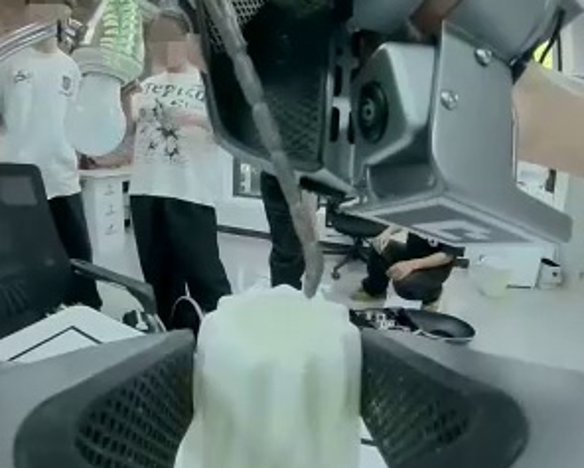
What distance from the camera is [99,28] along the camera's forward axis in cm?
15.6

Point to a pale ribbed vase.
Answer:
[271, 437]

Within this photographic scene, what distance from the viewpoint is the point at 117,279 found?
2.578 feet

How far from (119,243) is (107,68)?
2896 mm

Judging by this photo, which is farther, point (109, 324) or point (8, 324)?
point (8, 324)

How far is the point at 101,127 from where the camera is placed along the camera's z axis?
0.606 ft

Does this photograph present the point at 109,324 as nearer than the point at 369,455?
No

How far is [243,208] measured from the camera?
3404 mm

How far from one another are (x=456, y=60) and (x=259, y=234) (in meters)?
3.390

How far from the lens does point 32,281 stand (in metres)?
0.697

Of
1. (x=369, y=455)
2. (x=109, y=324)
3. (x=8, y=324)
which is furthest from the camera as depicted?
(x=8, y=324)

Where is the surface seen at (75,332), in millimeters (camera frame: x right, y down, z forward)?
(-296, 148, 357)

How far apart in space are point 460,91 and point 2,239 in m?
1.010

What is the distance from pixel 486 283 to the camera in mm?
2318

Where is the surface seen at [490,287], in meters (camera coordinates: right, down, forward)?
(1.646, 0.485, 2.288)

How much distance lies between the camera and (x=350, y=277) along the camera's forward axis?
2544mm

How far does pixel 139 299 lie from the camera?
76.5cm

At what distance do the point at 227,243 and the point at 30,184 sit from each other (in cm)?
252.9
